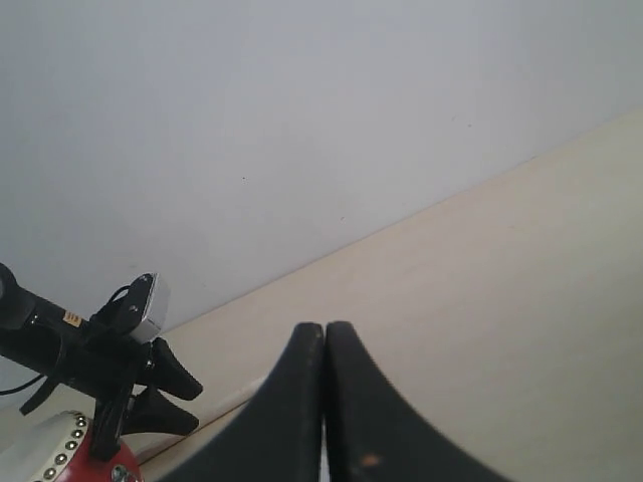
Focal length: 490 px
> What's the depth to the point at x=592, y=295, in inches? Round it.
16 inches
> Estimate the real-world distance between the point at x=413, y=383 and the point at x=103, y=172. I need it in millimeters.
519 millimeters
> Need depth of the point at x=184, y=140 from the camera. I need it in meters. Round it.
0.68 meters
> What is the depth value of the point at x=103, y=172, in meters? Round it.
0.70 meters
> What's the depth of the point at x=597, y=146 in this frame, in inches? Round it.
24 inches
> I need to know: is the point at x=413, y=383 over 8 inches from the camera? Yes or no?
yes
